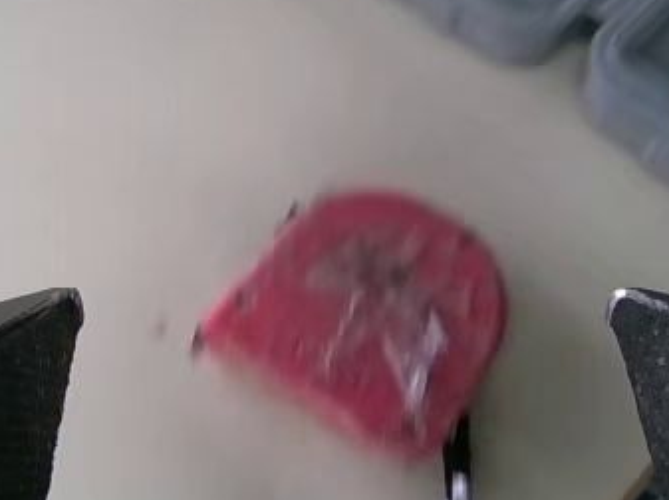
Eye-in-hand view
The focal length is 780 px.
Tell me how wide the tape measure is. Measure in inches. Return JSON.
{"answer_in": 2.2}

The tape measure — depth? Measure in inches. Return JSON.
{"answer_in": 6.7}

